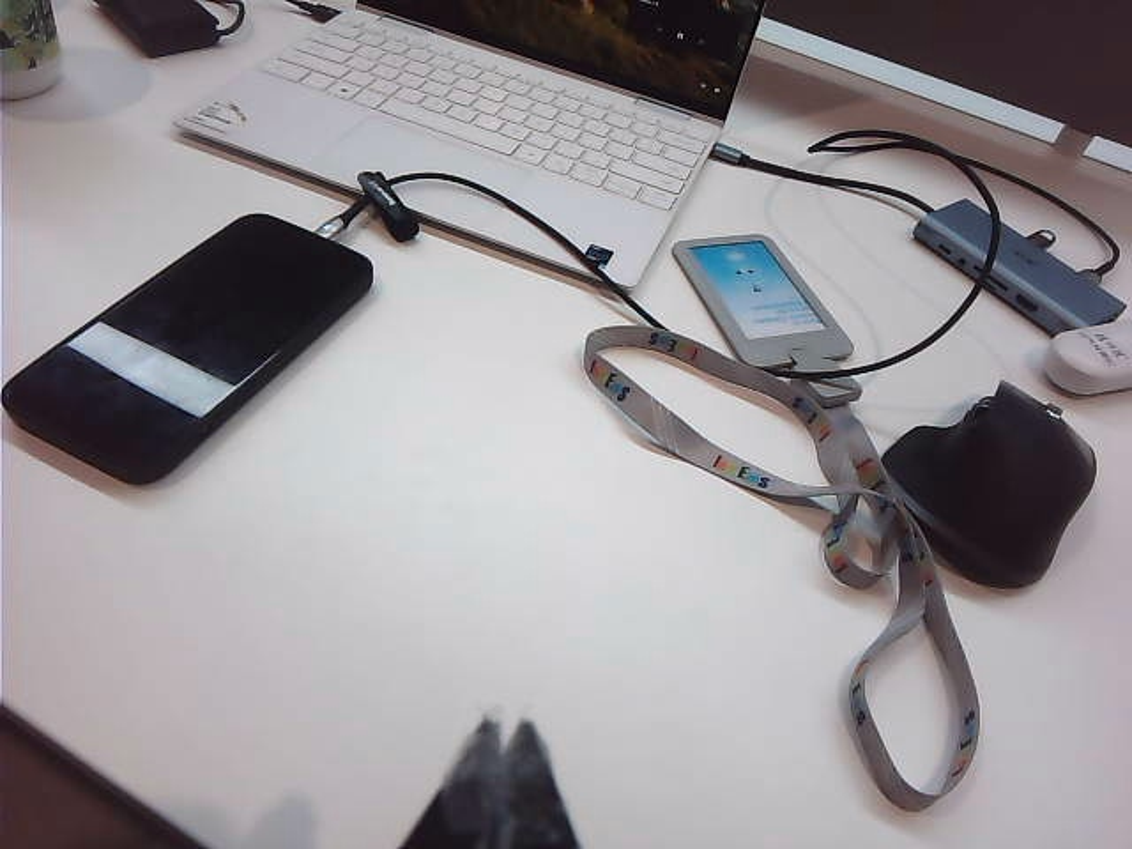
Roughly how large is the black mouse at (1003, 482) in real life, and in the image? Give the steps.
True span ≈ 7.1 cm
Endpoints: (962, 416), (1051, 561)
Apparent span = √((1051 − 962)² + (561 − 416)²) = 170 px
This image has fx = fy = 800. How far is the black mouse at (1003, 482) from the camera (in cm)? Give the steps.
Distance = focal length × true span / apparent span = 800 × 7.1 / 170 = 33.4 cm
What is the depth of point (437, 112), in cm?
53.0
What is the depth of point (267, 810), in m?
0.254
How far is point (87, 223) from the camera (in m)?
0.421
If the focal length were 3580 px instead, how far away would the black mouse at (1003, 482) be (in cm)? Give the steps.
Distance = focal length × true span / apparent span = 3580 × 7.1 / 170 = 149.5 cm
